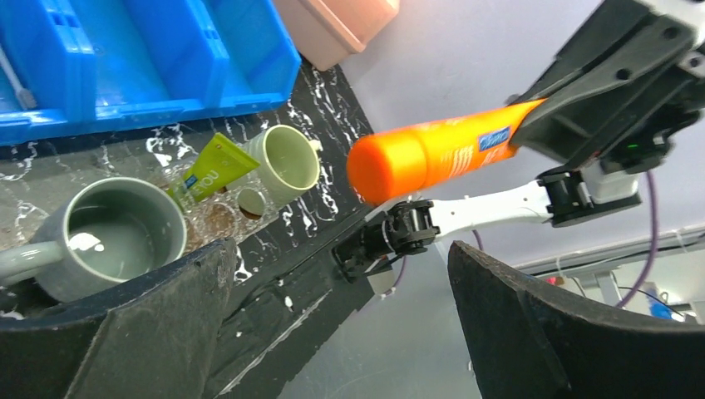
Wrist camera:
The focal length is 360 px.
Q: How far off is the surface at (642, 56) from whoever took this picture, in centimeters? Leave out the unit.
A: 21.6
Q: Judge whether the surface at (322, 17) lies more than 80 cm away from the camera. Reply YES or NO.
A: NO
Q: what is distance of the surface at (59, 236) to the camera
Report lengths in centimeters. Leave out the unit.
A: 25.4
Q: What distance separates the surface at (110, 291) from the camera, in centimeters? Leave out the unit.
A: 9.0
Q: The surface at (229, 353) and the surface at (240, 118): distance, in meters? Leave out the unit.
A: 0.346
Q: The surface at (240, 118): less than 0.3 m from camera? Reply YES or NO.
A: NO
